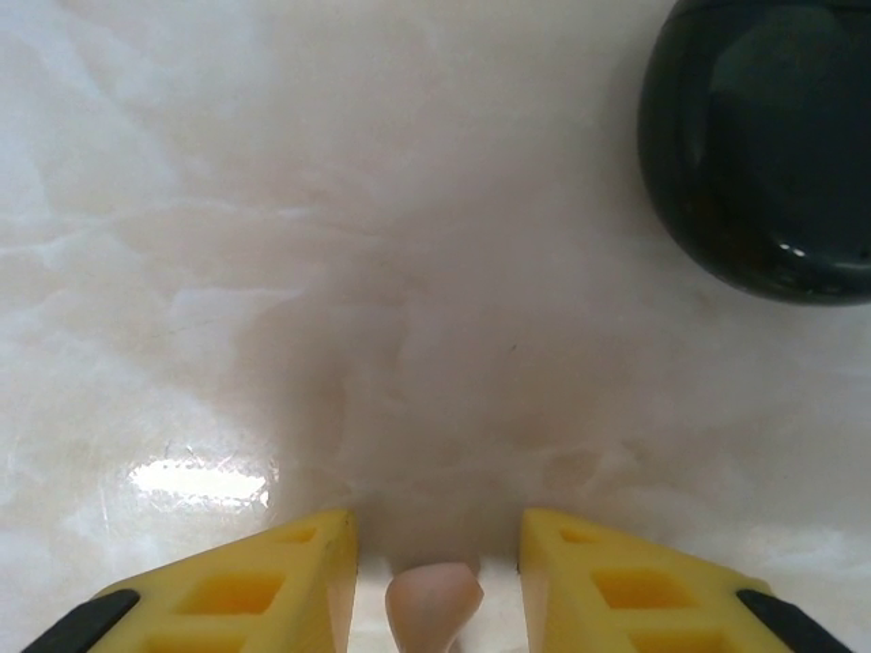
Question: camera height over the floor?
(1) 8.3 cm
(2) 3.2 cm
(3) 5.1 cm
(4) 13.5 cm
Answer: (1)

